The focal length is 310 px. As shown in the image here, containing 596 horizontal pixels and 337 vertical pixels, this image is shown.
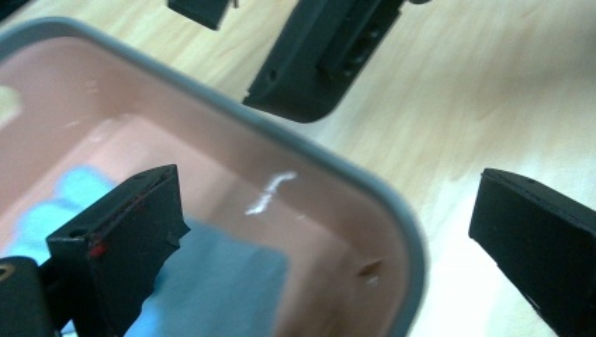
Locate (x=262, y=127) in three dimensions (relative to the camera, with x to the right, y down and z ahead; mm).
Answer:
(-17, -20, 143)

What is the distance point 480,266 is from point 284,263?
12.2 cm

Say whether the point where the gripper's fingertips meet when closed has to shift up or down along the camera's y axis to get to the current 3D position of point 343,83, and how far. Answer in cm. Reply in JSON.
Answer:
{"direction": "up", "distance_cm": 2.9}

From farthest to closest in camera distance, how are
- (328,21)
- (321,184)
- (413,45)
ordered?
1. (413,45)
2. (321,184)
3. (328,21)

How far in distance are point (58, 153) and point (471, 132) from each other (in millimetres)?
318

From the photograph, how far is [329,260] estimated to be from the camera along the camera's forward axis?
0.195m

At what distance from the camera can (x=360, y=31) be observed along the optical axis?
0.215ft

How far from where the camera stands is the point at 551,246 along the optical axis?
0.065 metres

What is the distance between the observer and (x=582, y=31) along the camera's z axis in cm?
26.2

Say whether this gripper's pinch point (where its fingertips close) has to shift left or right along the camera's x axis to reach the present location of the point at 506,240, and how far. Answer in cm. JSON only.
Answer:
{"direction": "right", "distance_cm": 4.3}

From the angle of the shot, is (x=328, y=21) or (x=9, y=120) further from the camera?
(x=9, y=120)

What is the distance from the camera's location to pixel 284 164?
0.161m

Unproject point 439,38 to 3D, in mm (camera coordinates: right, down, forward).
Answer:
(126, -117, 272)

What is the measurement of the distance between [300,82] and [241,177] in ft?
0.527

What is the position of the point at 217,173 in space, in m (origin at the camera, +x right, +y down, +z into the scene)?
(-0.060, 0.003, 0.227)

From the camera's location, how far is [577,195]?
202mm

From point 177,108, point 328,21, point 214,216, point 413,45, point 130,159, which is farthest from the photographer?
point 413,45

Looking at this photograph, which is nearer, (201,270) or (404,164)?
(201,270)

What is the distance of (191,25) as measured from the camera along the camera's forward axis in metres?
0.306

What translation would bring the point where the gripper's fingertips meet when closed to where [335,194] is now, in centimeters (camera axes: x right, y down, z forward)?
(0.9, 0.5, 3.6)

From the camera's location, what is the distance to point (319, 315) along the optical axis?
182 millimetres

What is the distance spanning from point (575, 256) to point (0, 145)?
0.293 m

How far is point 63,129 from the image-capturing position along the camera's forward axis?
23.2 cm

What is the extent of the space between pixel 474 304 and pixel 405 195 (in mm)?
76

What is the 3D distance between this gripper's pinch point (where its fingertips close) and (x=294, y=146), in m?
0.031

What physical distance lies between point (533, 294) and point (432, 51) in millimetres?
244
